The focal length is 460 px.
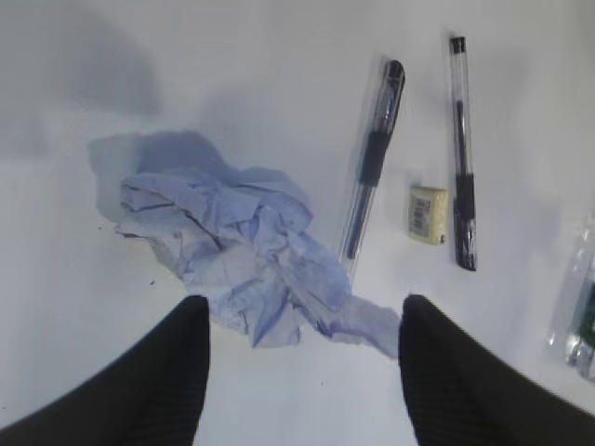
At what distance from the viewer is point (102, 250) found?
0.635 feet

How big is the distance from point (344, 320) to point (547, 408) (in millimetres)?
114

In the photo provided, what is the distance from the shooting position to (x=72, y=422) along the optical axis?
0.218ft

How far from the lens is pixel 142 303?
20.7cm

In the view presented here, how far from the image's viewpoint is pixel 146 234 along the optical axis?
0.588 feet

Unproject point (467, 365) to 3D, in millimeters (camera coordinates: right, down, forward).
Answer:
(31, 29, 84)

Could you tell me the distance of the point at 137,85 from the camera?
18.8 centimetres

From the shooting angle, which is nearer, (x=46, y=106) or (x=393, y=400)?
(x=46, y=106)

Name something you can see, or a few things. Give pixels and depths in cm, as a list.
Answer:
- eraser (427,214): 26.7 cm
- crumpled waste paper (233,241): 18.8 cm

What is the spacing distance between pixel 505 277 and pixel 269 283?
224 mm

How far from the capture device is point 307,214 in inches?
7.85

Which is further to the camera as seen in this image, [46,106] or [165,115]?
[165,115]

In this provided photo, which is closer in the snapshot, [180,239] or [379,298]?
[180,239]

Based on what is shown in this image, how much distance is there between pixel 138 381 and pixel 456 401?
56 mm

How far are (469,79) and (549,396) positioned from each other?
245mm

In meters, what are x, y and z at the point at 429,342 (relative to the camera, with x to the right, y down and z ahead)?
(0.027, 0.028, 0.097)

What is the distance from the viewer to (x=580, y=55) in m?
0.337

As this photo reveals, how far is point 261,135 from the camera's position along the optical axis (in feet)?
0.723
